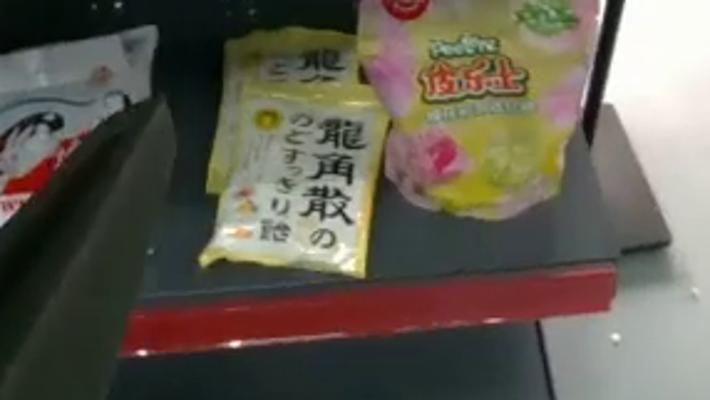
Is point 455,373 set back farther from the camera than point 502,38? Return a boolean.
true
Which is farther out, point 644,80 or point 686,316? Answer in a sentence.
Of point 644,80 and point 686,316, the one with the larger depth is point 644,80.
Give the 3D distance separating point 686,316 and point 644,80. Answer in cm. Answer in a sentence.
A straight line from point 686,316 to point 644,80 would be 46.1 centimetres long.
